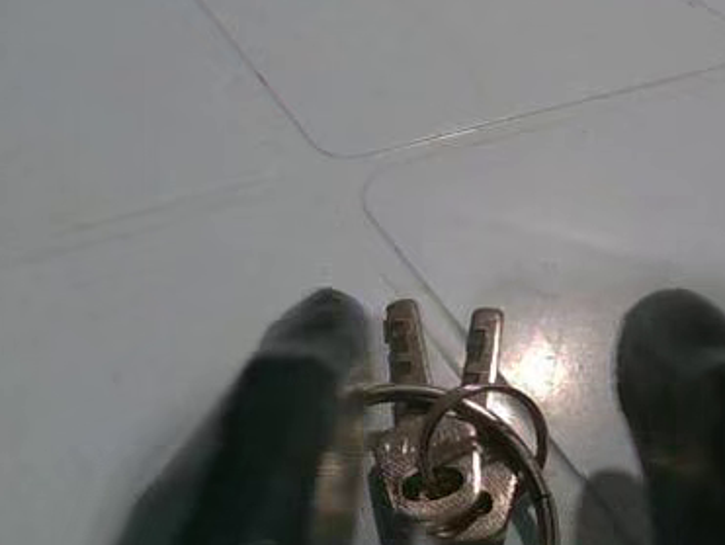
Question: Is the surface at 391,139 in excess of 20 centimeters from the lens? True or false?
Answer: false

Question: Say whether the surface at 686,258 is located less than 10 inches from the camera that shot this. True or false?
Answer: true

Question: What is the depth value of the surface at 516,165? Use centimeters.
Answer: around 15.2 centimeters

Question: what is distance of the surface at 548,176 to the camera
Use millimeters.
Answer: around 150 millimeters

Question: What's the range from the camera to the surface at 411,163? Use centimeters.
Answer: around 15.4 centimeters

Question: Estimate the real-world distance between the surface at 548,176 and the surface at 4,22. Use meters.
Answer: around 0.129 meters

